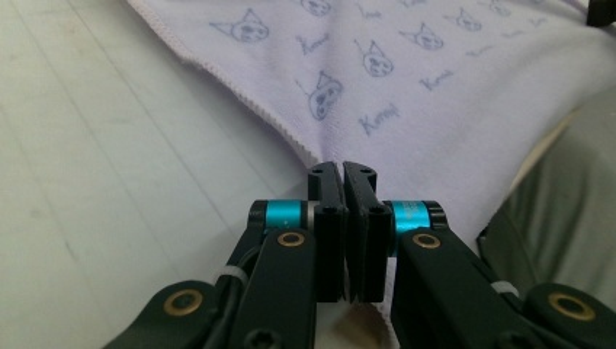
Question: Nearer to camera: the spot at (284, 227), or the spot at (513, 306)?
Options: the spot at (284, 227) | the spot at (513, 306)
Answer: the spot at (513, 306)

Question: Along the viewing direction, how far away is the spot at (294, 54)?
Options: 155 mm | 91 mm
Answer: 155 mm

Question: closest to cam between the spot at (270, 42) and the spot at (35, 265)?
Options: the spot at (270, 42) | the spot at (35, 265)
Answer: the spot at (35, 265)

Question: Estimate how far the spot at (35, 265) lies from the spot at (270, 42) in the physical scene.
Options: 127 mm | 33 mm | 64 mm
Answer: 127 mm

Question: What depth would a depth sensor at the camera report for the spot at (279, 131)?
Options: 45 mm | 28 mm | 113 mm | 71 mm
Answer: 113 mm

